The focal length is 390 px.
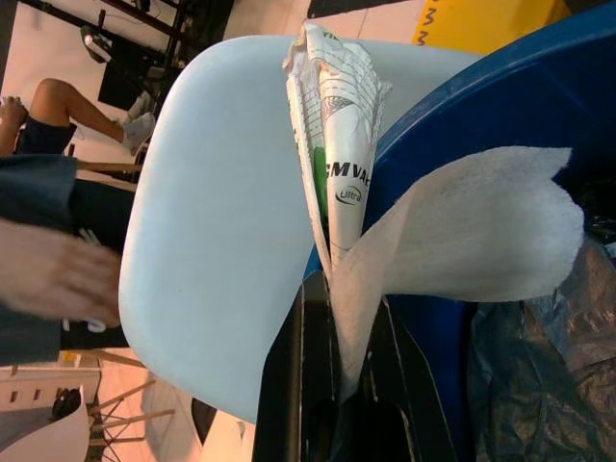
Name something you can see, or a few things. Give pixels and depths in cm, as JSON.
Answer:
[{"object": "smooth matt white plastic chair", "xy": [207, 241], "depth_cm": 30.8}]

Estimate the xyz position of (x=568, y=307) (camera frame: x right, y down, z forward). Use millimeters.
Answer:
(153, 46, 229)

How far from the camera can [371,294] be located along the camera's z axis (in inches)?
2.92

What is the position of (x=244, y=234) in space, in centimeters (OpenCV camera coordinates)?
(-5.0, 0.4, 30.9)

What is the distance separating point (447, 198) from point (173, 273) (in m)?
0.274

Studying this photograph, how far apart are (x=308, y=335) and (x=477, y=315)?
9.95 inches

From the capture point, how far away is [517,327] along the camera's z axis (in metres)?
0.256

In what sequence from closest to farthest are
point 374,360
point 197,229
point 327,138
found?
point 374,360
point 327,138
point 197,229

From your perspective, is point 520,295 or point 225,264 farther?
point 225,264

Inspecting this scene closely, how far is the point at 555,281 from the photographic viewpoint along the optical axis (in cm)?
7.8

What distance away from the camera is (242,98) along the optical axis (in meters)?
0.278

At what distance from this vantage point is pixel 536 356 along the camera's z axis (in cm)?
24.3

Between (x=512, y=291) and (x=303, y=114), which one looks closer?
(x=512, y=291)

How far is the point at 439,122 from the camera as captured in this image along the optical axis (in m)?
0.187

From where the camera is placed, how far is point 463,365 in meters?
0.308

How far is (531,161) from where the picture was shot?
72 mm

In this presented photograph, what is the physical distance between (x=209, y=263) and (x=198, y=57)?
151mm

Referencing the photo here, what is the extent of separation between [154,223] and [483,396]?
0.273m
